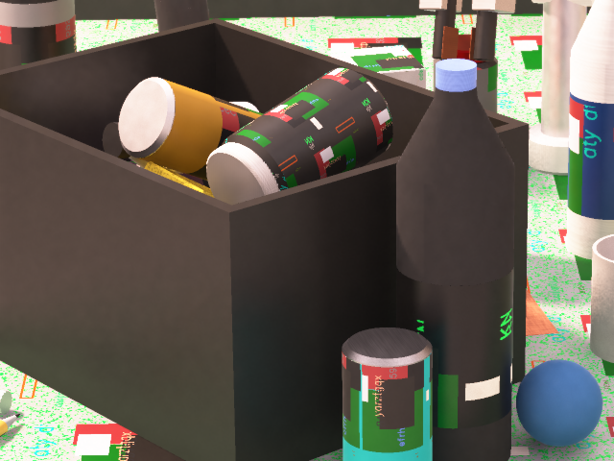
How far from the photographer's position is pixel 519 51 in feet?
10.014

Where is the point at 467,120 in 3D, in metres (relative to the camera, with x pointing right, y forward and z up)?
(0.117, 1.959, 0.080)

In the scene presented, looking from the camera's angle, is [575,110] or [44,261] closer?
[44,261]

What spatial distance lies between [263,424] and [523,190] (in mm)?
294

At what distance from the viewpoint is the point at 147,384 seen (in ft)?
6.834

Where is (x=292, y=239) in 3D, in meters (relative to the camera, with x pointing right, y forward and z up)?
(-0.011, 1.990, -0.007)

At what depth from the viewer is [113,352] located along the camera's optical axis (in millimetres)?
2110

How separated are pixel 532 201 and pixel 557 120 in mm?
105

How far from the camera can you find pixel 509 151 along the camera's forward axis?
6.940 feet

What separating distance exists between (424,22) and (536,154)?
537mm

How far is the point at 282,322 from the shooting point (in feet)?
6.582

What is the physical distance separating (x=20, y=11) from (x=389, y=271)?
2.521 feet

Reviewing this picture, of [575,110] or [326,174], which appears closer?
[326,174]

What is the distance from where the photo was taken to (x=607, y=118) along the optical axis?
2.396m

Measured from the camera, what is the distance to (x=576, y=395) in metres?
2.045

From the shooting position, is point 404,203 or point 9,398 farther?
point 9,398

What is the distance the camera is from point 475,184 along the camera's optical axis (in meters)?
1.953
